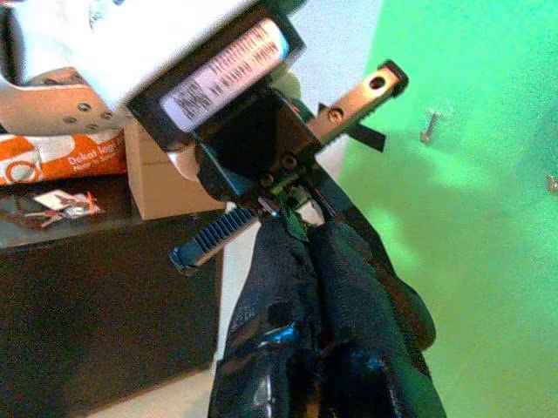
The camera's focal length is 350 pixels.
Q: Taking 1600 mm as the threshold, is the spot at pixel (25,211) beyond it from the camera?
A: no
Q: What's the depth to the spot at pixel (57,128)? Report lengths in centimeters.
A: 18.4 cm
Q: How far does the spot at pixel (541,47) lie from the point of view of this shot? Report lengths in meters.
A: 0.222 m
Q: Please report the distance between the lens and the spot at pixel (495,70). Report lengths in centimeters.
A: 24.6 cm
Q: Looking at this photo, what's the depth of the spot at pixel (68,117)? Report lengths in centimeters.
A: 17.9 cm
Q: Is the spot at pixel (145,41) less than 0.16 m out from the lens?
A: yes
